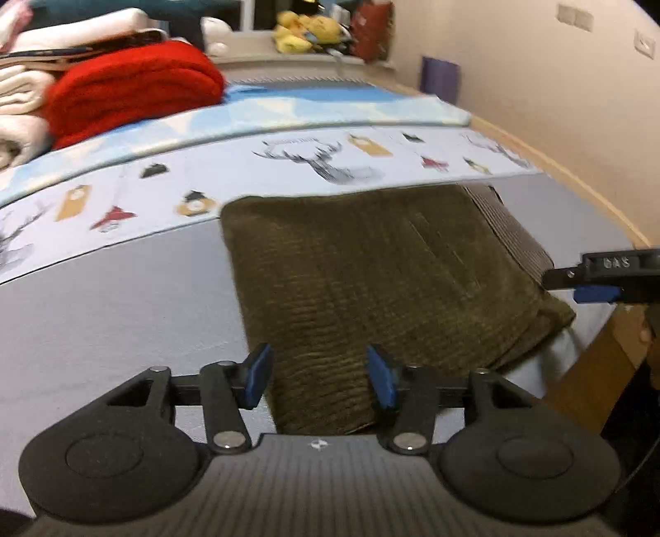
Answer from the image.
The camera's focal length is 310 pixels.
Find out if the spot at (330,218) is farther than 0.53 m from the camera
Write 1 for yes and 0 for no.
0
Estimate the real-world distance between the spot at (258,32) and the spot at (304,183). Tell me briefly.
Just about 1.973 m.
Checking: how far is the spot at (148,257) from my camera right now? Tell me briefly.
It's about 0.316 m away.
